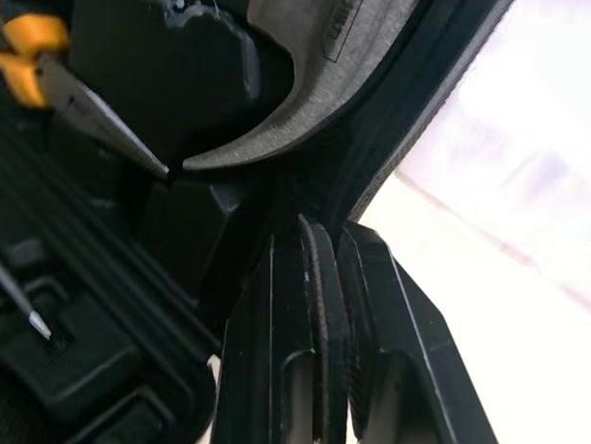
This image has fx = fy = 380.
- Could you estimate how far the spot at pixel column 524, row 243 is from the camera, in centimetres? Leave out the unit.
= 33.0
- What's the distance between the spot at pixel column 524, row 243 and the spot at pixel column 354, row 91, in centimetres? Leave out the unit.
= 31.9
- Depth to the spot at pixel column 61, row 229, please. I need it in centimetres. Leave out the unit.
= 12.7
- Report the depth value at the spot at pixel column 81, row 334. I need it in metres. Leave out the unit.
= 0.113
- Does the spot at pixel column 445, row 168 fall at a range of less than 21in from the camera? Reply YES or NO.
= YES
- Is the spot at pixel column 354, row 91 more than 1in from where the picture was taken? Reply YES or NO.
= YES
